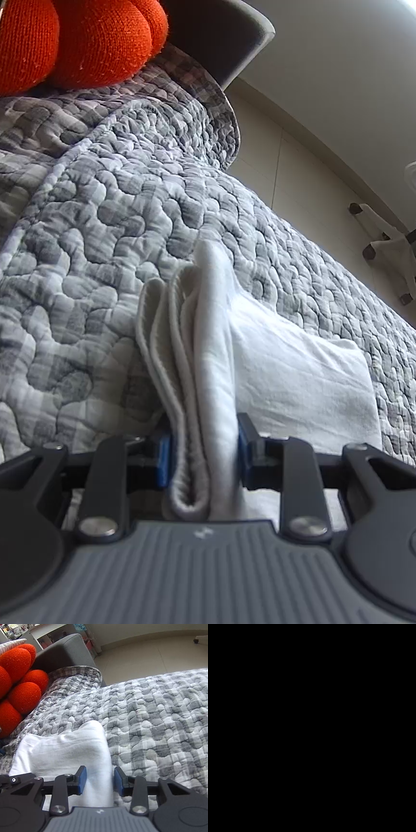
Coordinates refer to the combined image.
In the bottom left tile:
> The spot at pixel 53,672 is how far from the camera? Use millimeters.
Depth: 550 millimeters.
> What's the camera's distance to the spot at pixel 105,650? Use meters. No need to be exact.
Roughly 1.83 meters.
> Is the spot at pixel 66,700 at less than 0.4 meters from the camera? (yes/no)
Yes.
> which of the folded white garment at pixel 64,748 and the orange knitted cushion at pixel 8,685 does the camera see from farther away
The orange knitted cushion is the farther one.
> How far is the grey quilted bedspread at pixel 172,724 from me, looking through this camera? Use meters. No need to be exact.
It's about 0.18 meters away.
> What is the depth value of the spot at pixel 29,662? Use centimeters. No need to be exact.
The spot at pixel 29,662 sits about 42 centimeters away.
